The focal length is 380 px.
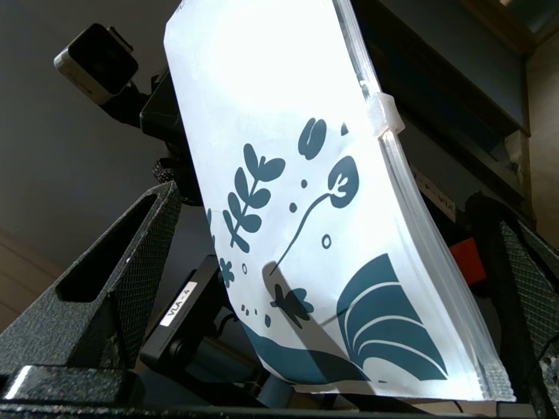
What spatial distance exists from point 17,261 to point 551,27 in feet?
10.72

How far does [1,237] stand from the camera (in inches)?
76.39

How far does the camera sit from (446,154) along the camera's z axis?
151.2cm

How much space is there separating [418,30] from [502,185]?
865 millimetres

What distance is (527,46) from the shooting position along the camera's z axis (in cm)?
229.9

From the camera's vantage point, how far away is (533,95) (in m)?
2.01

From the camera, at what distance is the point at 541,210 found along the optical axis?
4.794 feet

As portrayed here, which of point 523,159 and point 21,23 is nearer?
point 21,23

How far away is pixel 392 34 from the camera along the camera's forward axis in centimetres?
186.9

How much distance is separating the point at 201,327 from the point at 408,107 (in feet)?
4.72

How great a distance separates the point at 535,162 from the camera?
65.61 inches

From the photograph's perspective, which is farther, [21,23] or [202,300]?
[21,23]

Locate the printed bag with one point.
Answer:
(325, 232)

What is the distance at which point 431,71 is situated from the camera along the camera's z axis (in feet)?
6.06

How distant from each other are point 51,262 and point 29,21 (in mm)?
1438

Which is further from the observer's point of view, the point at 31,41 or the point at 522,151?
the point at 522,151

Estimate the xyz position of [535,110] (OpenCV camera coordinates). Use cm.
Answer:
(133.1, -51.5, 190.5)

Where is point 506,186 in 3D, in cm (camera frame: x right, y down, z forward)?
(94.6, -9.6, 153.4)
